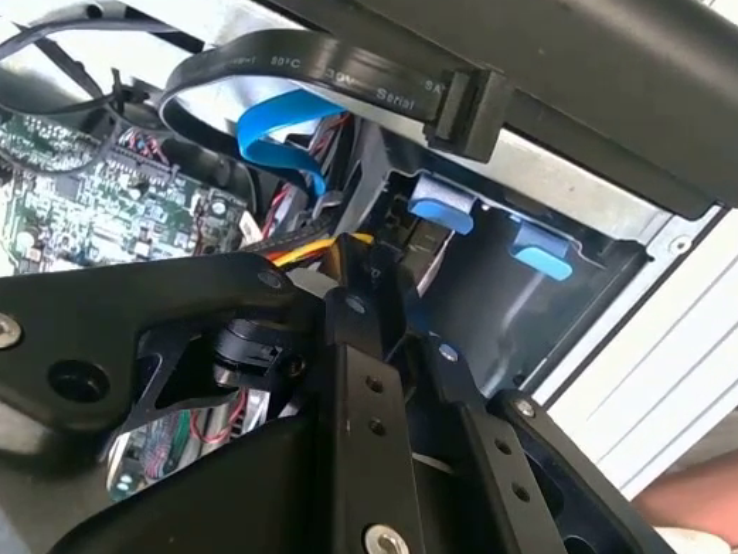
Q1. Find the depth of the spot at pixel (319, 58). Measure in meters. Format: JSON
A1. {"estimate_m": 0.086}

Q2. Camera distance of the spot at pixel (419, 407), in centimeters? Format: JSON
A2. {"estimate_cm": 11.0}

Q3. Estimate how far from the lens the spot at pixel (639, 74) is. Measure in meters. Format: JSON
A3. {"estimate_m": 0.117}

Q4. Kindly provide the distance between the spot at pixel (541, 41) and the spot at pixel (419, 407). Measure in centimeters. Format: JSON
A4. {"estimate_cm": 7.6}

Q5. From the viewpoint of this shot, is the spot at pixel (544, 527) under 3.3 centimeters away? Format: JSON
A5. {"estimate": false}

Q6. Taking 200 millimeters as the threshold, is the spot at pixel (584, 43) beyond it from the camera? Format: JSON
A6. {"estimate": false}

